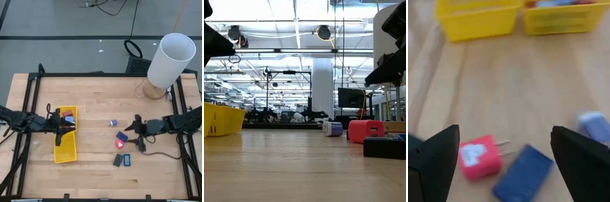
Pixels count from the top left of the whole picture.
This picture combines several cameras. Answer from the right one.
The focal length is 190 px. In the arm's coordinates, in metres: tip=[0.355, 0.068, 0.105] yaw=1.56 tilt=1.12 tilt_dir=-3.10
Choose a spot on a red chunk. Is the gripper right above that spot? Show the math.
Red chunk: pixel (478, 157)
Spot straight below the gripper: (509, 183)
Error right in the image ≈ -0.025 m
Error up in the image ≈ 0.018 m
Image right, in the arm's axes = (cos(yaw), sin(yaw)) = (cos(1.56), sin(1.56)) = (0.011, 1.000)
Image up, in the arm's axes = (-sin(yaw), cos(yaw)) = (-1.000, 0.011)
Move = error right · image right + error up · image up = -0.025 · (0.011, 1.000) + 0.018 · (-1.000, 0.011) = (-0.018, -0.025) m
New position = tip + move = (0.355, 0.068) + (-0.018, -0.025) = (0.337, 0.043) m
Distance to move = √((-0.018)² + (-0.025)²) = 0.031 m
Lined up (within 0.02 m)? 0.031 ≥ 0.02, so no
